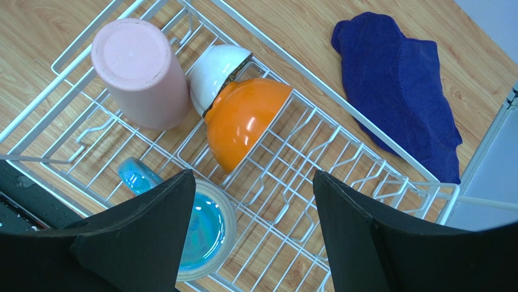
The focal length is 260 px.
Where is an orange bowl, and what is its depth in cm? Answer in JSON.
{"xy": [250, 100], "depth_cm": 24.6}
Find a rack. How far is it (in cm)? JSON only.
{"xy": [278, 215], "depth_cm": 38.7}
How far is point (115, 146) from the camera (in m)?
0.355
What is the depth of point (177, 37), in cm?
36.0
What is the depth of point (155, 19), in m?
0.383
